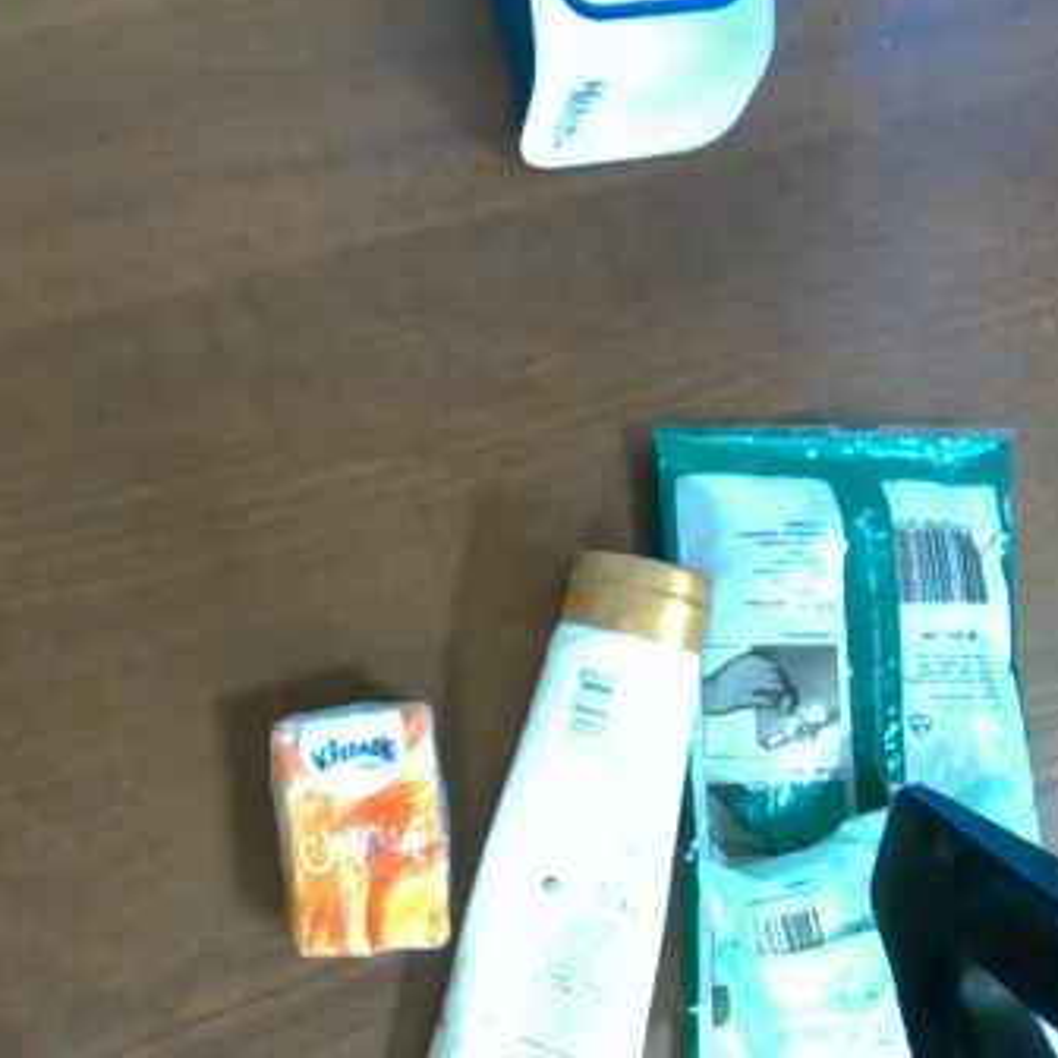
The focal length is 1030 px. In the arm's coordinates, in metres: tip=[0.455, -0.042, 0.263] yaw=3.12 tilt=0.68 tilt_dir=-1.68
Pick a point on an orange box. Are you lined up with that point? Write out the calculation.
Orange box: at (357, 776)
Where the gripper would land, going straight down: (316, 757)
Offset right in the image ≈ 0.013 m
Offset up in the image ≈ -0.006 m
Image right, in the arm's axes = (cos(yaw), sin(yaw)) = (cos(3.12), sin(3.12)) = (-1.000, 0.022)
Image up, in the arm's axes = (-sin(yaw), cos(yaw)) = (-0.022, -1.000)
Move = offset right × image right + offset up × image up = 0.013 × (-1.000, 0.022) + (-0.006) × (-0.022, -1.000) = (-0.013, 0.006) m
Goal = tip + move = (0.455, -0.042) + (-0.013, 0.006) = (0.442, -0.036) m
Distance to move = √((-0.013)² + 0.006²) = 0.014 m
Lined up (within 0.02 m)? 0.014 < 0.02, so yes
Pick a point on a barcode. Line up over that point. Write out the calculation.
Barcode: at (936, 549)
Where the gripper would land, going straight down: (316, 757)
Offset right in the image ≈ 0.227 m
Offset up in the image ≈ 0.075 m
Image right, in the arm's axes = (cos(yaw), sin(yaw)) = (cos(3.12), sin(3.12)) = (-1.000, 0.022)
Image up, in the arm's axes = (-sin(yaw), cos(yaw)) = (-0.022, -1.000)
Move = offset right × image right + offset up × image up = 0.227 × (-1.000, 0.022) + 0.075 × (-0.022, -1.000) = (-0.229, -0.070) m
Goal = tip + move = (0.455, -0.042) + (-0.229, -0.070) = (0.226, -0.112) m
Distance to move = √((-0.229)² + (-0.070)²) = 0.239 m
Lined up to begin with (within 0.02 m)? 0.239 ≥ 0.02, so no
